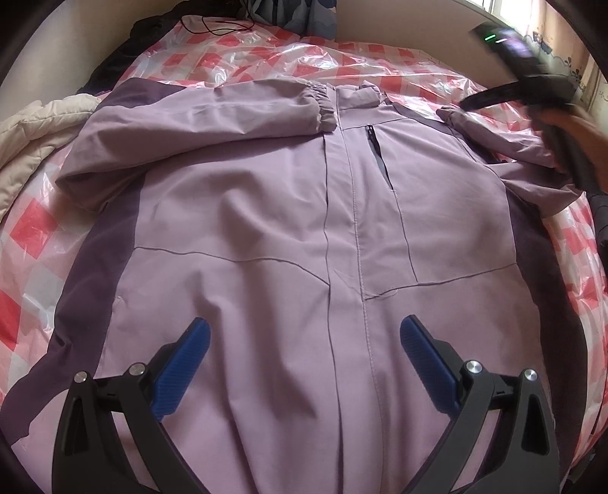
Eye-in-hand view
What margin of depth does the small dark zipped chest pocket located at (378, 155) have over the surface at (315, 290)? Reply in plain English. From the camera, the small dark zipped chest pocket located at (378, 155) is more distant than the surface at (315, 290) by 4.6 in.
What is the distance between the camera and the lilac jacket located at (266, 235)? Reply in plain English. The distance from the camera to the lilac jacket located at (266, 235) is 5.8 in.
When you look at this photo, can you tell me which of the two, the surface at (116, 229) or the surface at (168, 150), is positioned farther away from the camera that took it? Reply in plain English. Comparing the surface at (116, 229) with the surface at (168, 150), the object at greater depth is the surface at (168, 150).
